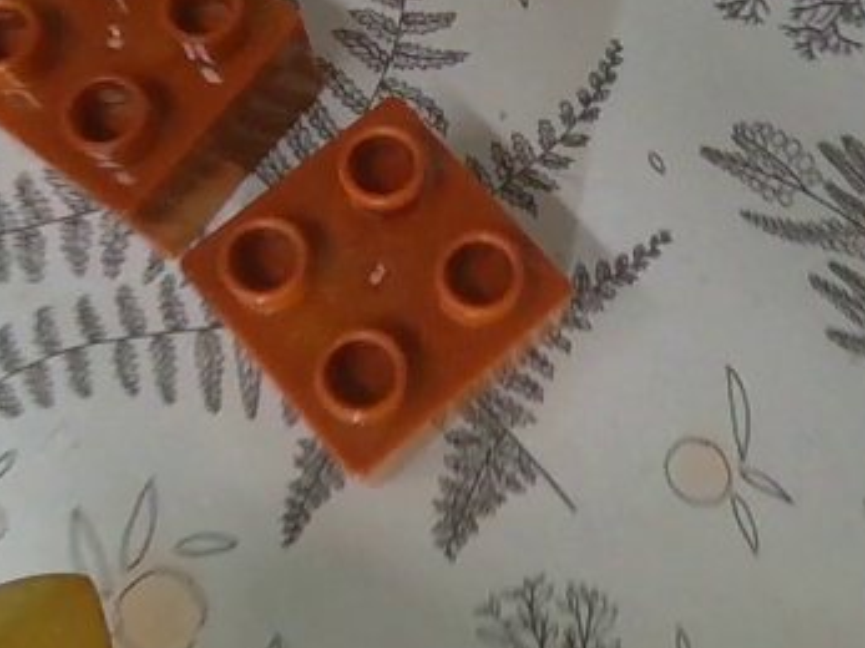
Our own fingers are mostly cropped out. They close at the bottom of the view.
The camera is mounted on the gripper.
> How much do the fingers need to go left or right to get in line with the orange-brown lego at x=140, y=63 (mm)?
43 mm to the left, roughly.
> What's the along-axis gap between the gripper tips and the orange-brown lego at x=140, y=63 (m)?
Looks like 0.041 m.
